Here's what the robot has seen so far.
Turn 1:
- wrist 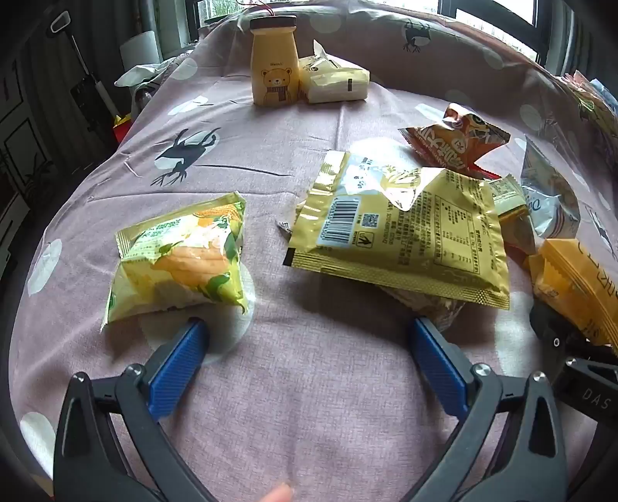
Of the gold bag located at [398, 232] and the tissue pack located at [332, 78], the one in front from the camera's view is the gold bag.
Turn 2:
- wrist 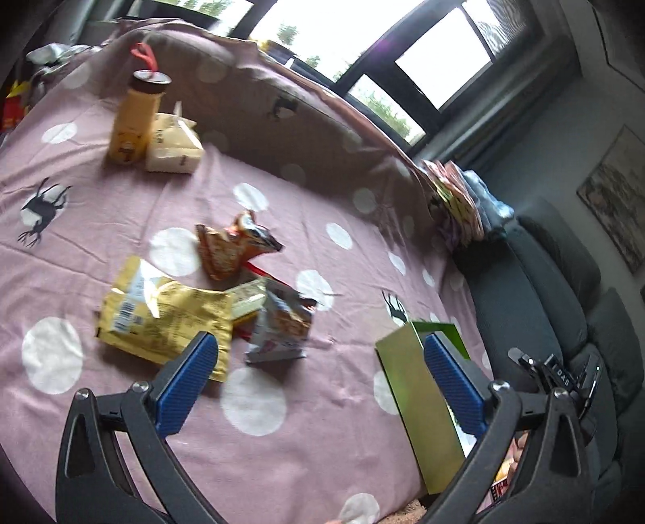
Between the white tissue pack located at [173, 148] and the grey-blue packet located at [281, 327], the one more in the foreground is the grey-blue packet.
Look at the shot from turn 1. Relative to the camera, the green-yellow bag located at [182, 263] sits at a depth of 95 millimetres.
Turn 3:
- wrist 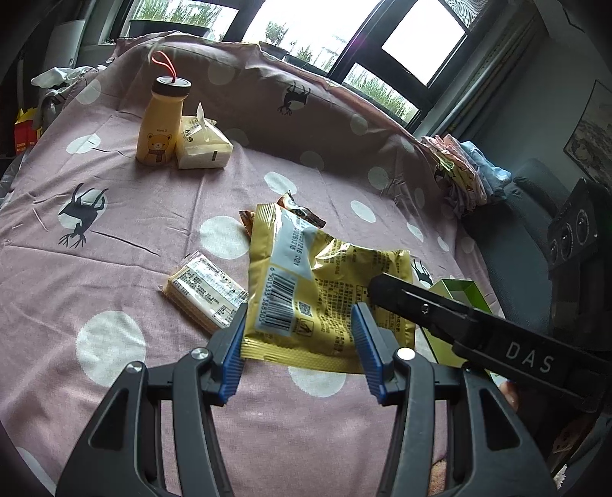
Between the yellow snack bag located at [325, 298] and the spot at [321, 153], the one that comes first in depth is the yellow snack bag located at [325, 298].
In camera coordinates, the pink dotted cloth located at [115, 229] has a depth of 197 millimetres.
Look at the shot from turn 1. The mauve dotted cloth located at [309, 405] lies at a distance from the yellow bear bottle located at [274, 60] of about 344 millimetres.
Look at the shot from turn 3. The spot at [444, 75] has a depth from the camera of 1007 millimetres.
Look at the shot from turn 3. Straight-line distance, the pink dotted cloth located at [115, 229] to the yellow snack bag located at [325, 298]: 242 millimetres.
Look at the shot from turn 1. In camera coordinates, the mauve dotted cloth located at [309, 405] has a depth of 83 millimetres.
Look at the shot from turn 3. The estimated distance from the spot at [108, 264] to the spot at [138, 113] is 378 millimetres.
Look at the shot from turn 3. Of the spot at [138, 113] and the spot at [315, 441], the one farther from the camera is the spot at [138, 113].
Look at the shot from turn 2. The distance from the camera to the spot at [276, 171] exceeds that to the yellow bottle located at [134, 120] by 308 millimetres.
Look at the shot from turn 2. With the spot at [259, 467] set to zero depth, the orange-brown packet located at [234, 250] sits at 108 millimetres.
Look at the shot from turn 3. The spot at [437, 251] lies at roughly 633 millimetres from the camera.
